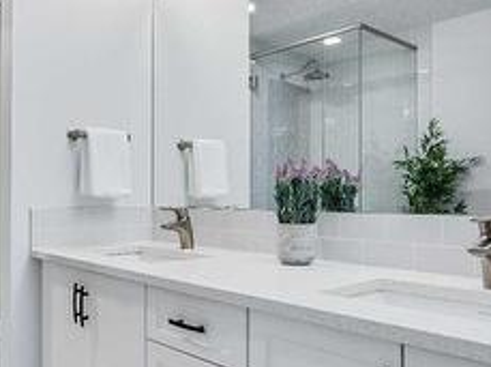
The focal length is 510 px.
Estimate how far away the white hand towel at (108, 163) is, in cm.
207.2
